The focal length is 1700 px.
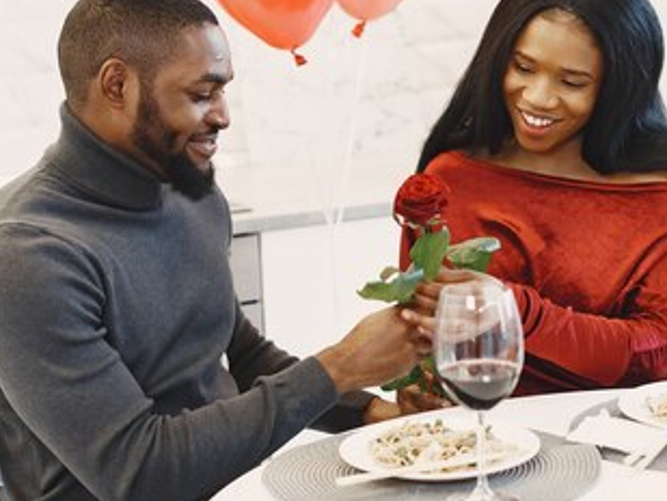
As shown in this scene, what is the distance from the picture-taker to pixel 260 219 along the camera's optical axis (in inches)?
132

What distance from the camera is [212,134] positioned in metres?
2.25

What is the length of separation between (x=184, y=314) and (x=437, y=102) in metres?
1.95

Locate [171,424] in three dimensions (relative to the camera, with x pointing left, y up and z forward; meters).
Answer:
(0.19, -0.21, 2.04)

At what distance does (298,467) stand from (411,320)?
0.88 feet

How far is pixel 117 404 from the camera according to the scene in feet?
6.57

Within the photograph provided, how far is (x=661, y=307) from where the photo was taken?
2.51 m

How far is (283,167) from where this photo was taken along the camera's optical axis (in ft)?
12.8

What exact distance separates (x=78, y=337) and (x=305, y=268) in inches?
57.2

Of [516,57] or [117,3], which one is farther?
[516,57]

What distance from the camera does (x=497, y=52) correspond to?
2602 mm

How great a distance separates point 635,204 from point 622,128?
0.41ft

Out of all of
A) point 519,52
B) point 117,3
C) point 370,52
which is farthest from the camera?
point 370,52

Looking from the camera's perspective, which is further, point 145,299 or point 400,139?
point 400,139

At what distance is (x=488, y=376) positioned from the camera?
1665mm

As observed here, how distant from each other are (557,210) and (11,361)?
969 millimetres

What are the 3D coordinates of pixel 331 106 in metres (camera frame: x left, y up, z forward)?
(0.00, 0.34, 3.97)

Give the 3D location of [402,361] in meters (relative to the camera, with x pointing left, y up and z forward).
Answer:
(-0.09, -0.14, 2.12)

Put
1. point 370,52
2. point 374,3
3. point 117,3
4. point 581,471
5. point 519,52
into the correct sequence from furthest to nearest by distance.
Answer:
point 370,52 > point 374,3 > point 519,52 > point 117,3 > point 581,471

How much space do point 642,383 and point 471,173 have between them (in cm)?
45

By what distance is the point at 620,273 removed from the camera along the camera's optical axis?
2.55 m

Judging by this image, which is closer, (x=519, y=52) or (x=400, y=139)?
(x=519, y=52)

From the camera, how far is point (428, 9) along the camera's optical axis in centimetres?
405
